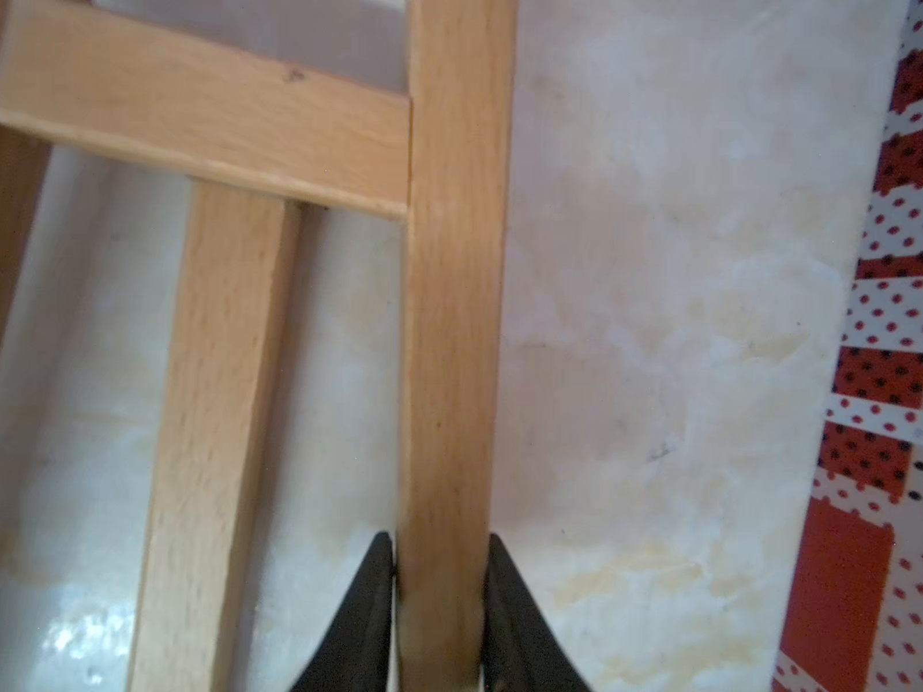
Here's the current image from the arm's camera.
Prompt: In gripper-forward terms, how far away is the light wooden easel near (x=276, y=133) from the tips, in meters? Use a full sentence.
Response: The along-axis distance from the fingertips to the light wooden easel near (x=276, y=133) works out to 0.013 m.

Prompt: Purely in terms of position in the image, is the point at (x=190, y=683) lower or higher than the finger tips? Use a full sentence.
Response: The point at (x=190, y=683) is lower in the image.

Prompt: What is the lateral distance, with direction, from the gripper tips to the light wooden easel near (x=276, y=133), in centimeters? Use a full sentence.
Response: The arm's lateral step to align the jaws with the light wooden easel near (x=276, y=133) is 2.7 cm left.

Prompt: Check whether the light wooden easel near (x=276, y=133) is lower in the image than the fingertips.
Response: No.

